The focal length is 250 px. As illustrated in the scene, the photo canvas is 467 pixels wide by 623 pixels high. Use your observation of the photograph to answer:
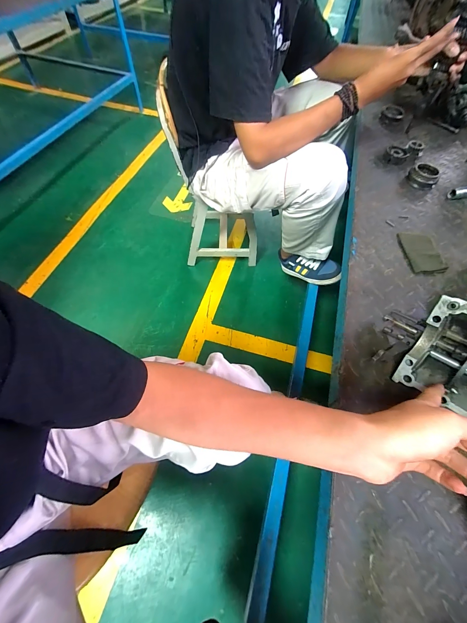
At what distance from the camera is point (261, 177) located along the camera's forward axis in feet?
2.247

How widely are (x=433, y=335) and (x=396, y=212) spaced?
361 mm

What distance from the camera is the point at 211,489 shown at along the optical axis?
0.897 metres

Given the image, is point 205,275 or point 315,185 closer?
point 315,185

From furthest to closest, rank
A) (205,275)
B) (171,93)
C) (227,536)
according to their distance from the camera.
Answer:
(205,275) → (227,536) → (171,93)

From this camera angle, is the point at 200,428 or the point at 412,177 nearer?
the point at 200,428

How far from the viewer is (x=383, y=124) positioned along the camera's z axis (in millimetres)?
771

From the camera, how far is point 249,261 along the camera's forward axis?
136.8cm

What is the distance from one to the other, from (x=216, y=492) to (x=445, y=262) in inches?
38.57

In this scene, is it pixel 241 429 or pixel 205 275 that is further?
pixel 205 275

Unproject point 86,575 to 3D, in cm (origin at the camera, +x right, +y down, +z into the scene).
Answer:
(-27.6, 49.5, 46.4)

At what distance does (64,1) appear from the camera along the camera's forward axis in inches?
55.09

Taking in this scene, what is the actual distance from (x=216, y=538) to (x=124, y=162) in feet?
7.631

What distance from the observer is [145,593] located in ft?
2.507

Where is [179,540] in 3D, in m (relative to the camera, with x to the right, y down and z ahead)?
(-0.182, 0.770, 0.831)

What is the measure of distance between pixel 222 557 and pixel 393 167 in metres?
1.297

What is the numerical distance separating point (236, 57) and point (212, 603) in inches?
57.44

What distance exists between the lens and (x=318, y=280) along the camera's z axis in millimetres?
991

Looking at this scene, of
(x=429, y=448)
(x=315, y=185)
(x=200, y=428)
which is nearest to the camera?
(x=429, y=448)

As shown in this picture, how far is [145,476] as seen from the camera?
20.94 inches

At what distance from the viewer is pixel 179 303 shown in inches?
50.14

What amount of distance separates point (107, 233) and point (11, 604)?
149.2cm

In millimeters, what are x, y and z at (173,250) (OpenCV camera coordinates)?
(-350, -361, 1450)
